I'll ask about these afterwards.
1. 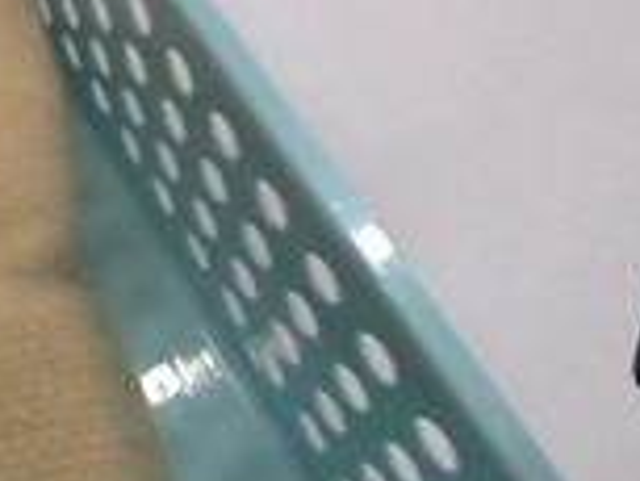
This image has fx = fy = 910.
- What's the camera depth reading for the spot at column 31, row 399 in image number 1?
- approx. 157 millimetres
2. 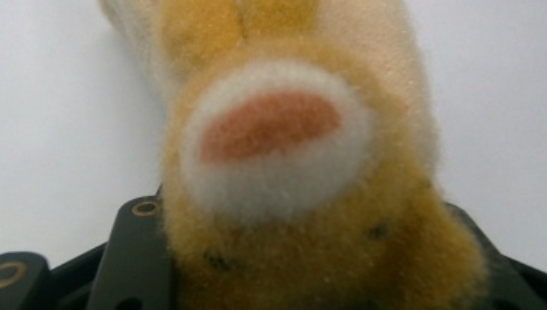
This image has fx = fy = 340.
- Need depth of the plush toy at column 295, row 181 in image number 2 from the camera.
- approx. 57 millimetres
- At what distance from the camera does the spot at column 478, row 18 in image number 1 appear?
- approx. 267 millimetres
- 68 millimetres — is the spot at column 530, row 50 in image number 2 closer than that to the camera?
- no
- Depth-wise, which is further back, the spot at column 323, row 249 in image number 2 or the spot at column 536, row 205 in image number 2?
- the spot at column 536, row 205 in image number 2
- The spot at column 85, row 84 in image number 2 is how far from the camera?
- approx. 128 millimetres
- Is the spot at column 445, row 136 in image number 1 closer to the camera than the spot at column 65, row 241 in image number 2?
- no
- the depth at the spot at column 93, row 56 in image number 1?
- approx. 197 millimetres
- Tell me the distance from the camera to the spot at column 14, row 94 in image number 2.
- approx. 125 millimetres
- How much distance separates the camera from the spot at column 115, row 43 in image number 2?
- approx. 133 millimetres
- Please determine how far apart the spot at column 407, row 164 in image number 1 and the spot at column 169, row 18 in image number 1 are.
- approx. 101 millimetres
